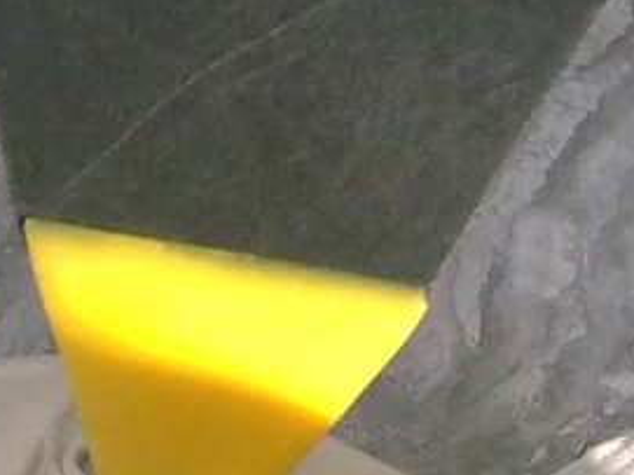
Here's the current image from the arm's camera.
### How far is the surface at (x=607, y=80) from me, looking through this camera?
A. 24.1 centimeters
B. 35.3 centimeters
A.

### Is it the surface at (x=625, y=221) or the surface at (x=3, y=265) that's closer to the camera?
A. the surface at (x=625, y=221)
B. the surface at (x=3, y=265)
A.

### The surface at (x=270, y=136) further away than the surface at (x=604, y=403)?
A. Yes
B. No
B.

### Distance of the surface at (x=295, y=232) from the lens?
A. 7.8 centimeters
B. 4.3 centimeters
A.

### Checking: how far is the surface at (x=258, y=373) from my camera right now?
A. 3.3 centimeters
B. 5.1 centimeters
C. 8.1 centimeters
C.

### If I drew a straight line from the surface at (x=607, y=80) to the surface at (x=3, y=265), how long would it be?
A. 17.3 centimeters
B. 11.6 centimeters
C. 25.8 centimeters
A.

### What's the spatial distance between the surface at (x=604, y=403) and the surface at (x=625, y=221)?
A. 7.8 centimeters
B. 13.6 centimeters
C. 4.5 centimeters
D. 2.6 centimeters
C.

